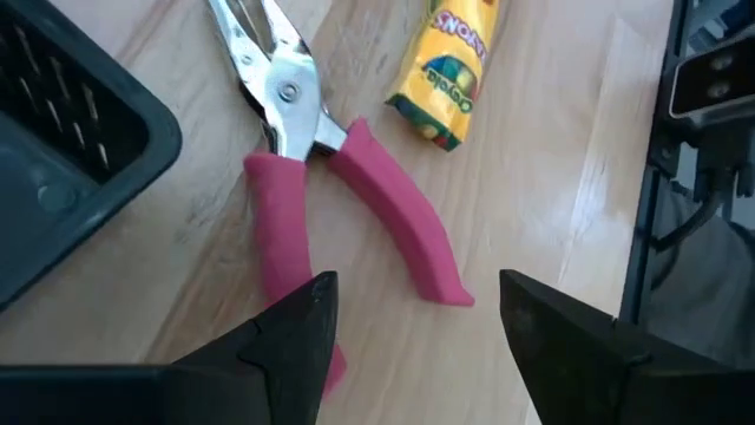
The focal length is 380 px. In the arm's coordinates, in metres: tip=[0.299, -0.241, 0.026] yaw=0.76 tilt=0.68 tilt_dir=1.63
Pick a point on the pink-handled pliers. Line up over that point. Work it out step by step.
Pink-handled pliers: at (383, 191)
Going straight down, the gripper lands at: (393, 282)
Error right in the image ≈ -0.009 m
Error up in the image ≈ 0.027 m
Image right, in the arm's axes = (cos(yaw), sin(yaw)) = (cos(0.76), sin(0.76)) = (0.725, 0.689)
Image up, in the arm's axes = (-sin(yaw), cos(yaw)) = (-0.689, 0.725)
Move = error right · image right + error up · image up = -0.009 · (0.725, 0.689) + 0.027 · (-0.689, 0.725) = (-0.025, 0.013) m
Goal = tip + move = (0.299, -0.241) + (-0.025, 0.013) = (0.274, -0.228) m
Distance to move = √((-0.025)² + 0.013²) = 0.028 m
Lined up to begin with (within 0.02 m)? 0.028 ≥ 0.02, so no
